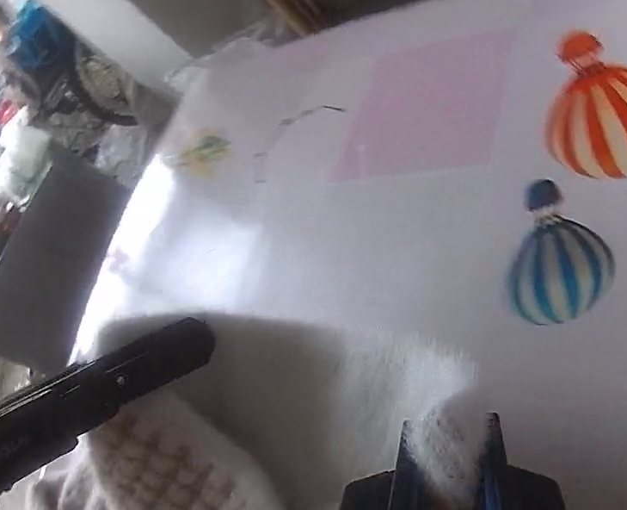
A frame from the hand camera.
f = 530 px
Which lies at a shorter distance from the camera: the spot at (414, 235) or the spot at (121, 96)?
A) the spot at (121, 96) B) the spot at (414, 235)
B)

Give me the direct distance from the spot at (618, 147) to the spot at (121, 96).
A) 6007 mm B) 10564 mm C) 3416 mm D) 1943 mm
D)

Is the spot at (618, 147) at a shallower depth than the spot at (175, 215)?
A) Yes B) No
A)

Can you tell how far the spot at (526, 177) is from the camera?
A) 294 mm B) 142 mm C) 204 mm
C)

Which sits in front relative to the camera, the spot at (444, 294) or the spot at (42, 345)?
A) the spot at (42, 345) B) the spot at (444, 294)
B)

